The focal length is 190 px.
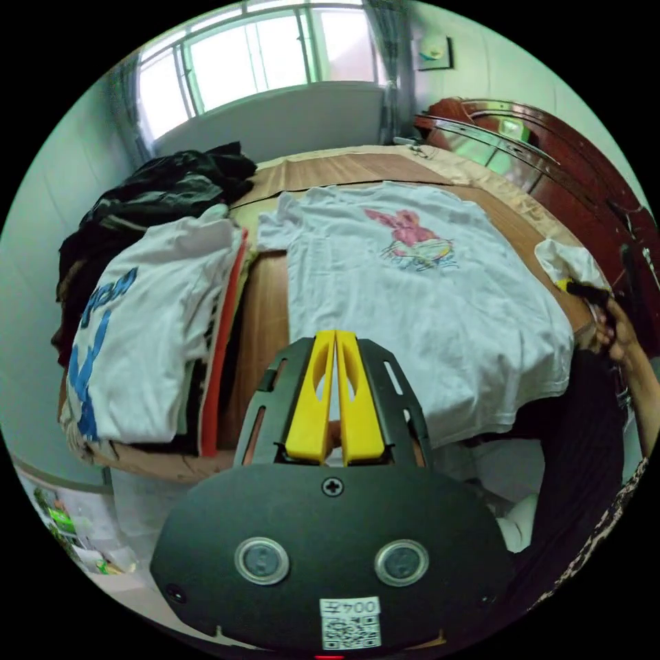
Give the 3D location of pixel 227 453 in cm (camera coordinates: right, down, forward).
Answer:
(-14.3, 16.0, 21.4)

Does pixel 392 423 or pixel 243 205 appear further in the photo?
pixel 243 205

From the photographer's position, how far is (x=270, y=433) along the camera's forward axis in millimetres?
65

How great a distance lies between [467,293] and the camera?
0.972 ft

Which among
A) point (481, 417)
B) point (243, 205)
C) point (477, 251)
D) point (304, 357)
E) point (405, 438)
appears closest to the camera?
point (405, 438)

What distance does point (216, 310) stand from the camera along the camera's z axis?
10.03 inches

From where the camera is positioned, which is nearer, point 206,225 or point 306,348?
point 306,348

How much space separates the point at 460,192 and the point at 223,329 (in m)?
0.97

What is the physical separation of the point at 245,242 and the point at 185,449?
14.94 inches

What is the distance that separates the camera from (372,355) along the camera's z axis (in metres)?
0.10

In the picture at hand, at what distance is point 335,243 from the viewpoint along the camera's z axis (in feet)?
1.31

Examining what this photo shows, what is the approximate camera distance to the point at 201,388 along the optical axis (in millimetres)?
197

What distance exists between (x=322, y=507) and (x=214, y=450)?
0.712 feet

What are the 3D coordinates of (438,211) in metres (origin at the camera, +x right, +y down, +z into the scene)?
(0.312, -0.363, 0.444)

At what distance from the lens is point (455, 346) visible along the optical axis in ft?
0.82

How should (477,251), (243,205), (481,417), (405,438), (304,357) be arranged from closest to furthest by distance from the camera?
1. (405,438)
2. (304,357)
3. (481,417)
4. (477,251)
5. (243,205)

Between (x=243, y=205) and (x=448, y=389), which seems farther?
(x=243, y=205)

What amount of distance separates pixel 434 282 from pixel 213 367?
382 millimetres

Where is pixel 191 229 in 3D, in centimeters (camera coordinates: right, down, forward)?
(-22.4, -16.9, 23.2)

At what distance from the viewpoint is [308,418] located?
0.07m

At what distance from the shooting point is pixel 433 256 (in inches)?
13.87

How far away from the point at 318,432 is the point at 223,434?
0.770 ft

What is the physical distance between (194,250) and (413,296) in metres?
0.36
